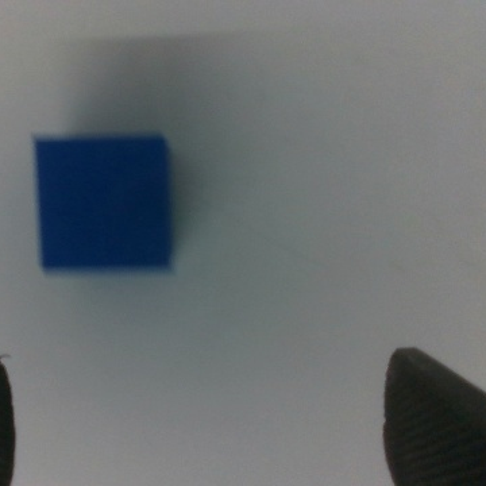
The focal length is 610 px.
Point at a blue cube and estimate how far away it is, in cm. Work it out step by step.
Pixel: (104, 203)
Endpoints: (102, 135), (105, 268)
Size in the image = sqrt((105 - 102)^2 + (268 - 135)^2) = 133 px
True size ≈ 4.9 cm
Depth = focal length * true size / size in the image = 610 * 4.9 / 133 = 22.5 cm
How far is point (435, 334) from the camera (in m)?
0.278
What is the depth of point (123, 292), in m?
0.283
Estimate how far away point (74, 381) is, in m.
0.287
